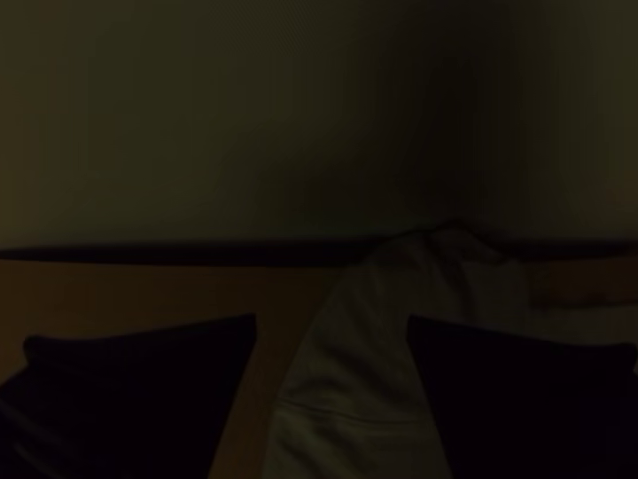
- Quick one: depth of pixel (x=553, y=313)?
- It's about 232 mm away.
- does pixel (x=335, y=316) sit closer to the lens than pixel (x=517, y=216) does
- yes
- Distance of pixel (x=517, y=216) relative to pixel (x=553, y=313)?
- Close to 108 mm.
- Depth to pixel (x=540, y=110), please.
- It's roughly 155 mm from the lens.
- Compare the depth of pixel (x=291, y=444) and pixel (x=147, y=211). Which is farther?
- The farther one is pixel (x=147, y=211).
